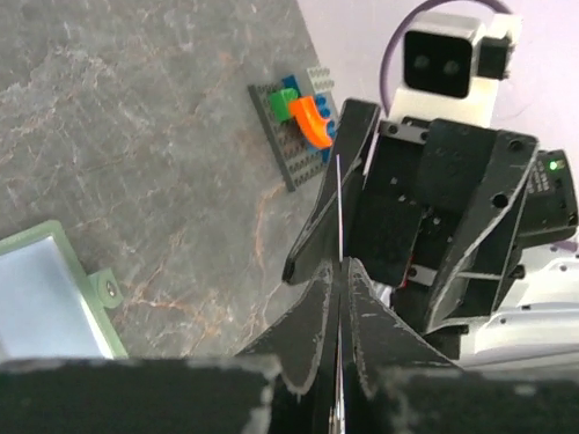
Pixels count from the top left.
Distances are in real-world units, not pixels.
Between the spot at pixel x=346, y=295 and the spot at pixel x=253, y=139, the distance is 44.4 cm.
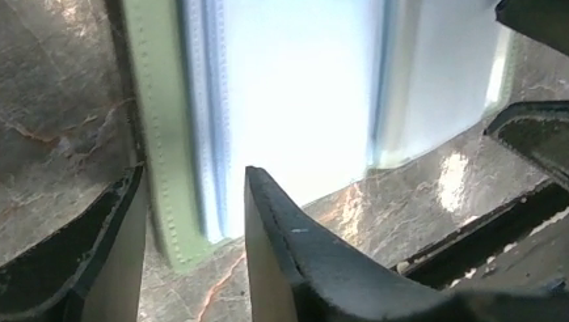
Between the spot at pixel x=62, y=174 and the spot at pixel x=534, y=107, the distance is 12.4 cm.
